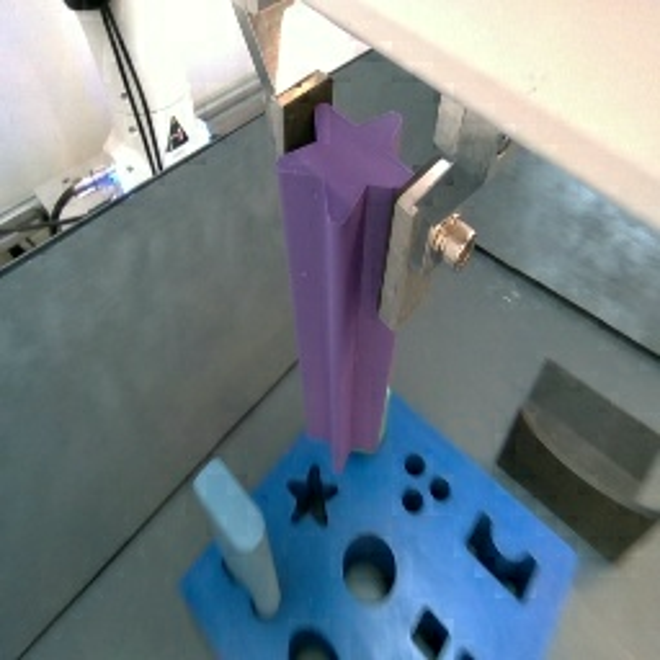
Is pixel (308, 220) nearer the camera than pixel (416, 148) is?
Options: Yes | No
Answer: Yes
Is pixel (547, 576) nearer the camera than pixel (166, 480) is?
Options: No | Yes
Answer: Yes
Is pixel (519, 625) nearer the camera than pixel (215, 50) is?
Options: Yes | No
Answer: Yes
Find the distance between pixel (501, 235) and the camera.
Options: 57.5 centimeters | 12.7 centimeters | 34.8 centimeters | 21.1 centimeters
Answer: 57.5 centimeters
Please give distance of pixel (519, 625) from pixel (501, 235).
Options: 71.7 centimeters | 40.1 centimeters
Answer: 40.1 centimeters
